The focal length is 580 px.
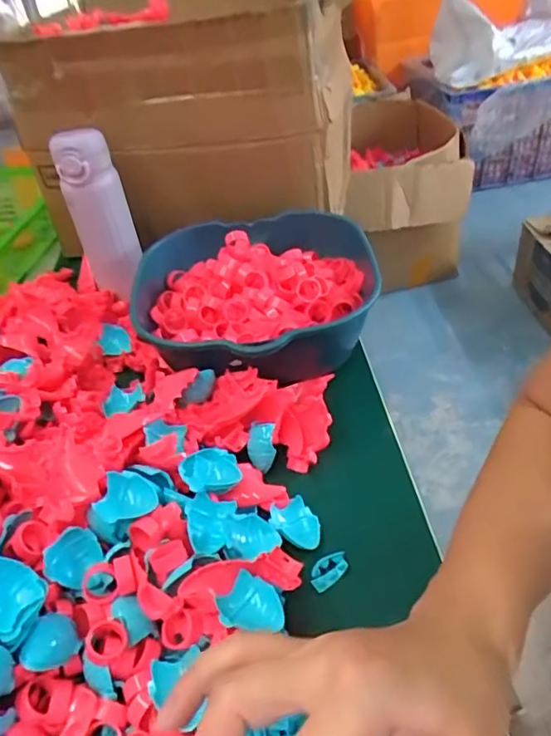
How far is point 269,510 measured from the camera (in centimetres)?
46.4

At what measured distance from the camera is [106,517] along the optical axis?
419 mm

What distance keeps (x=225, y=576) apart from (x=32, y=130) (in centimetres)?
66.8

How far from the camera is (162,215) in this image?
32.27 inches

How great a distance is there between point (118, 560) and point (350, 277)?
37.0cm

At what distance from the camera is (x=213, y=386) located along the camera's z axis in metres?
0.54

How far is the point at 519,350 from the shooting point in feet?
5.48

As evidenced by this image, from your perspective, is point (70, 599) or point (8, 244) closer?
point (70, 599)

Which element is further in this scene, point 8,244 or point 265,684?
point 8,244

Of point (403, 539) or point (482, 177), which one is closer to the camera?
point (403, 539)

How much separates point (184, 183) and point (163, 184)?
0.03 meters

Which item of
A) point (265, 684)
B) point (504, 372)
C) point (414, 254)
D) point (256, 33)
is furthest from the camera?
point (414, 254)

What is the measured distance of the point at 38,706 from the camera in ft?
1.20

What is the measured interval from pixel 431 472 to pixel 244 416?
958 mm

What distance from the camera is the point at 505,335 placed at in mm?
1730

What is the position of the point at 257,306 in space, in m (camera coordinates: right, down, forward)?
(-0.018, -0.063, 0.585)

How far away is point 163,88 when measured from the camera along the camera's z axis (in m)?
0.69

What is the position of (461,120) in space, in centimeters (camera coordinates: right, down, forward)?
(77.5, -103.0, 239.2)

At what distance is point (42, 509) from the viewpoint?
16.87 inches

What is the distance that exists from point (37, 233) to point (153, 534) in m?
0.69

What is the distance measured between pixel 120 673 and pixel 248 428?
0.733ft

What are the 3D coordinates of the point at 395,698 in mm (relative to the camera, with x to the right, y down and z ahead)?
(44, 120, 210)

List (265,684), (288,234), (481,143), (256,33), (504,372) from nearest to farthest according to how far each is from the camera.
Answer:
(265,684) < (256,33) < (288,234) < (504,372) < (481,143)
